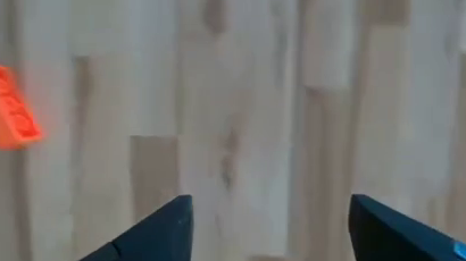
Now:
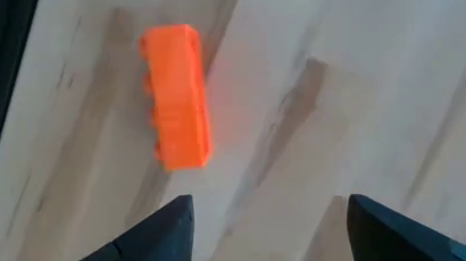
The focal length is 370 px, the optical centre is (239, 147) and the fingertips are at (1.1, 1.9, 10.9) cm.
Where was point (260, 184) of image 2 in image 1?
[82, 147]
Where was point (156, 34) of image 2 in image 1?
out of view
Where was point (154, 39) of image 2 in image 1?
out of view
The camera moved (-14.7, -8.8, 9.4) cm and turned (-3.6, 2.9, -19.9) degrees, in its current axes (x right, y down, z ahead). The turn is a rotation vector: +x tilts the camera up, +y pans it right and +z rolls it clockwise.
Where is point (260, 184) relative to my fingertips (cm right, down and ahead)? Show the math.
Same point in image 1: (82, 147)
Lens distortion: small
Corrected for the turn = (82, 147) rotated by (3.6, -2.9, 19.9) degrees = (72, 66)
Shift in x = 72 - 260 = -188 px
Pixels from centre = 72 - 239 = -167 px
Depth = (focal length × move right - pixels from centre × move ahead) / shift = (370 × (-14.7) - (-167) × 9.4) / (-188) = (-5439 - (-1569.8)) / (-188) = -3869.2 / (-188) = 20.6 cm
Right of the camera = (x - centre x) × depth / focal length = (260 - 239) × 20.6 / 370 = 1.2 cm
Down from the camera = (y - centre y) × depth / focal length = (184 - 147) × 20.6 / 370 = 2.1 cm
From the fingertips = (right, down, depth) - fingertips = (1.2, 2.1, 20.6) - (1.1, 1.9, 10.9) = (0.1, 0.2, 9.7) cm
Between the fingers? no
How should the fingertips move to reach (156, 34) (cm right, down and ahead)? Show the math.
Same point in image 1: out of view, so can't triangulate
Depth ≈ 15.9 cm
Right of the camera = (x - centre x) × depth / focal length = (156 - 239) × 15.9 / 370 = -3.6 cm
Down from the camera = (y - centre y) × depth / focal length = (34 - 147) × 15.9 / 370 = -4.9 cm
From the fingertips = (right, down, depth) - fingertips = (-3.6, -4.9, 15.9) - (1.1, 1.9, 10.9) = (-4.7, -6.8, 5.0) cm
Between the fingers? no
